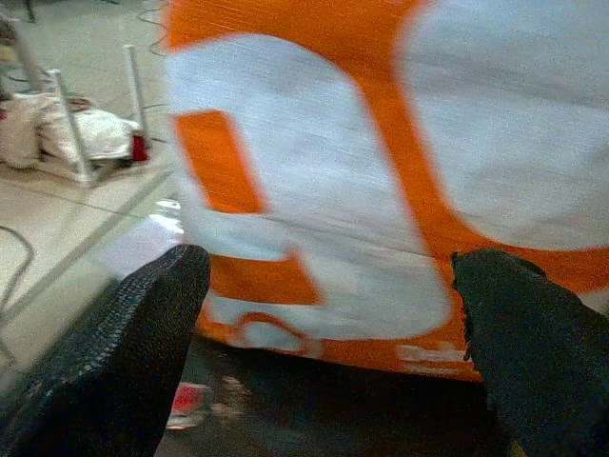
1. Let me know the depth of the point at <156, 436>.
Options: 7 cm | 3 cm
7 cm
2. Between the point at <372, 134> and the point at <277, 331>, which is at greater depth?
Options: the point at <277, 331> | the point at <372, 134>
the point at <277, 331>
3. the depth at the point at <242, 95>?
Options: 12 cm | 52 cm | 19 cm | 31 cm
19 cm
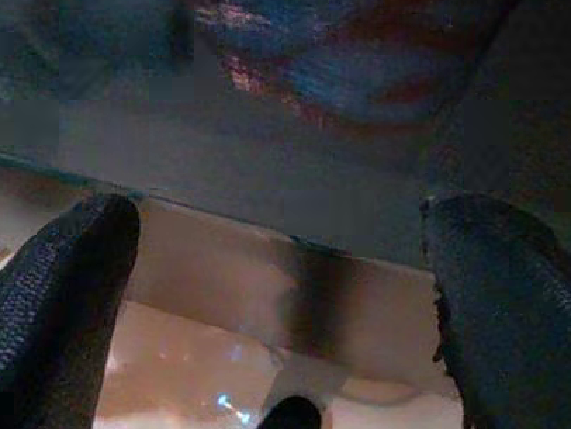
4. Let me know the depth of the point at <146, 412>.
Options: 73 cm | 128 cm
73 cm
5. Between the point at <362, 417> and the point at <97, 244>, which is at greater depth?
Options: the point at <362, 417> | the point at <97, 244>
the point at <362, 417>
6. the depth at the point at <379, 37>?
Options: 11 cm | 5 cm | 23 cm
23 cm
